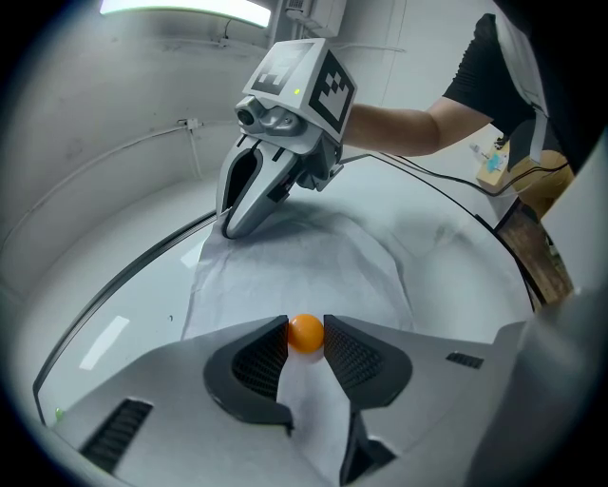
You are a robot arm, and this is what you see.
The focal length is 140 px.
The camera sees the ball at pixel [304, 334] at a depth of 10.6 centimeters.
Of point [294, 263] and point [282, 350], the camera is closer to point [282, 350].
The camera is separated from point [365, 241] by 17.2 centimeters.
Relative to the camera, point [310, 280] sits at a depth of 13.0 centimeters.
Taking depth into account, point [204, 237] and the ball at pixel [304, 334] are 15.4 centimeters apart.
